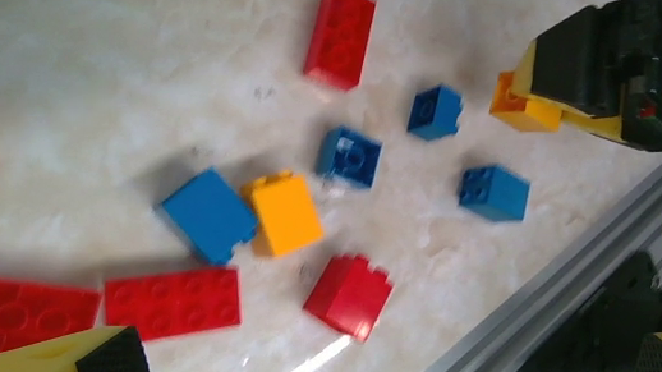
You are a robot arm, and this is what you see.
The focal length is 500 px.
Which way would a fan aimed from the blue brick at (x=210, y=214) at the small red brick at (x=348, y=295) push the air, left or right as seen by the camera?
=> right
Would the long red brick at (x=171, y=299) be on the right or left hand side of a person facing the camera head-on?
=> right
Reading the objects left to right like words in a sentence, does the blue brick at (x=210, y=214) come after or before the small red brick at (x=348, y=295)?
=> before
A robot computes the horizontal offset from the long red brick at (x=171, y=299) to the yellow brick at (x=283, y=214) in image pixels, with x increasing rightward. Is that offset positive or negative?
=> positive
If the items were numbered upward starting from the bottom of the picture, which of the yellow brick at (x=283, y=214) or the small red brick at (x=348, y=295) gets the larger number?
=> the yellow brick
